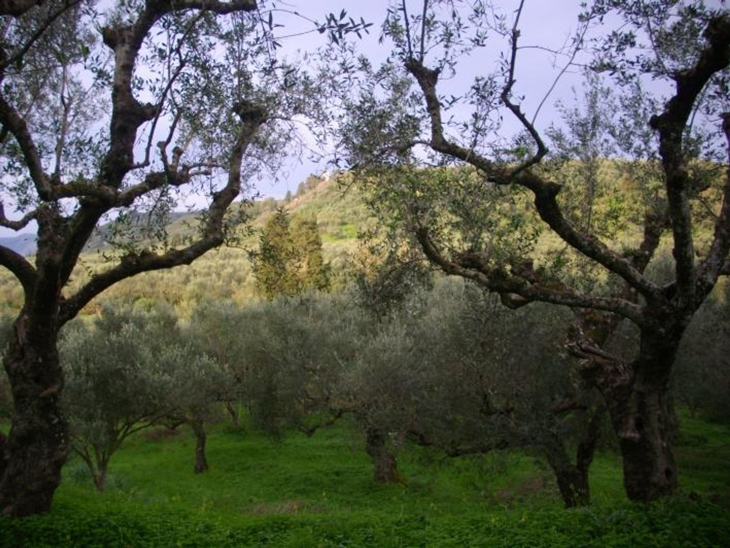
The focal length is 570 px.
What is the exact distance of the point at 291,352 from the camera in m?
25.3

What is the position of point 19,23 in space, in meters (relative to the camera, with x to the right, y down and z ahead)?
(-5.72, -4.15, 9.45)

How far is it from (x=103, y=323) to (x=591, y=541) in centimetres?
2812

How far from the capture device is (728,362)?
24.8m

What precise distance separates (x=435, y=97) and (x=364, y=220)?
2.84 m

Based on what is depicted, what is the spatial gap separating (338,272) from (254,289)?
12.3m

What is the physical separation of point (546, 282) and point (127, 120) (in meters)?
7.28

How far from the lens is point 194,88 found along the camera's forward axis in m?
9.80

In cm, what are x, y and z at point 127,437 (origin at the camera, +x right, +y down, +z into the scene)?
(-1361, 936, 3275)

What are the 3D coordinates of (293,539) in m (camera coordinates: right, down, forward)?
(-1.10, 4.08, 8.79)

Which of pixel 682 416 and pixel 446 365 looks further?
pixel 682 416

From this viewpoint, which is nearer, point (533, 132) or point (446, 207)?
point (533, 132)

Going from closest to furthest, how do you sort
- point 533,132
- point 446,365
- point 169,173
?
point 533,132
point 169,173
point 446,365

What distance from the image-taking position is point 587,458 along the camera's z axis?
528 inches

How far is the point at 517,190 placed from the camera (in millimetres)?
9539

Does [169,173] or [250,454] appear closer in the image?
[169,173]

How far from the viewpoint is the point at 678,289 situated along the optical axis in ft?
26.7

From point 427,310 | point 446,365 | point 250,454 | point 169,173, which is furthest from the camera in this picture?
point 250,454

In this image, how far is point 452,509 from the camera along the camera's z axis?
16859 millimetres

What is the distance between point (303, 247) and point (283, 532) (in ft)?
124

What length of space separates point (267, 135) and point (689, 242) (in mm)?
7653

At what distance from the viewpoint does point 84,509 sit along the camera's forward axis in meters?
10.2

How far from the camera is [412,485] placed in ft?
71.1
